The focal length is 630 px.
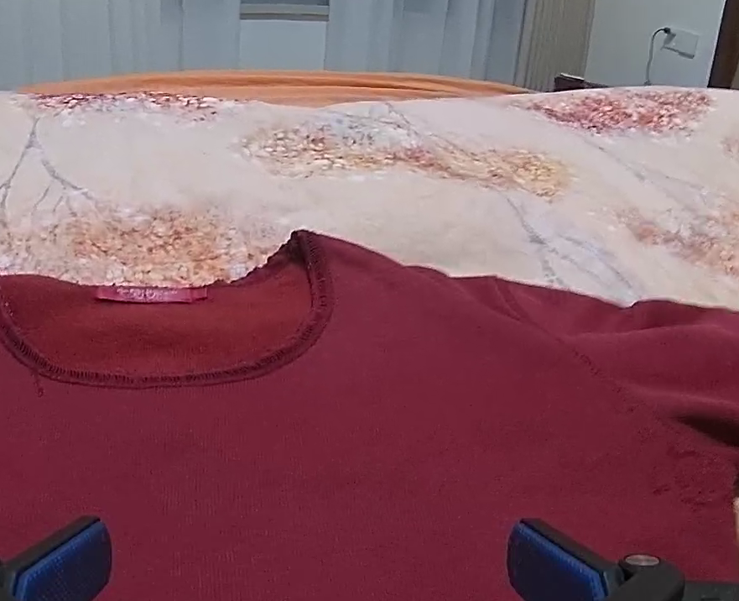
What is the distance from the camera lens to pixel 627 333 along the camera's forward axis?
0.941 ft

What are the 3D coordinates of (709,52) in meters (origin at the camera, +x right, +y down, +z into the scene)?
(1.268, -0.945, 1.932)

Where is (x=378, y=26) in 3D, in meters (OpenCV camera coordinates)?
(0.059, -1.168, 2.471)

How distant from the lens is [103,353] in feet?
0.83

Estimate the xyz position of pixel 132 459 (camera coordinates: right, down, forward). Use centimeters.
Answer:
(-8.0, 5.3, 19.6)

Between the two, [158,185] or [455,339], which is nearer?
[455,339]

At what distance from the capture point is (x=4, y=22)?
1998mm

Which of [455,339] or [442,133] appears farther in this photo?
[442,133]

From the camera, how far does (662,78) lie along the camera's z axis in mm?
2213

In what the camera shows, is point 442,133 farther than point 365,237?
Yes

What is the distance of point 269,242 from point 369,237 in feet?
0.20

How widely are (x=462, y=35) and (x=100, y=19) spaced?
1527 mm

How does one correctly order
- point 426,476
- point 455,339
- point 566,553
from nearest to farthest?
point 566,553 → point 426,476 → point 455,339

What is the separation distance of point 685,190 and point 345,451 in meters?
0.49

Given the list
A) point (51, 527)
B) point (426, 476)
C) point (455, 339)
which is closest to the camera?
point (51, 527)

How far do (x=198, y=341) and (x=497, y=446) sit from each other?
0.463 ft

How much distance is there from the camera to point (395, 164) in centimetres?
47.3

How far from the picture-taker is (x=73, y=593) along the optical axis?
10.2cm

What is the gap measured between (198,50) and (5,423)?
2428 millimetres

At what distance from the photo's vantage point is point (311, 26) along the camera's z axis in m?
2.41

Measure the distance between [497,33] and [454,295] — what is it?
2.66m

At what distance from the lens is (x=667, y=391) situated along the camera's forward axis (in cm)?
25.1

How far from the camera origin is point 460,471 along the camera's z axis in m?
0.21
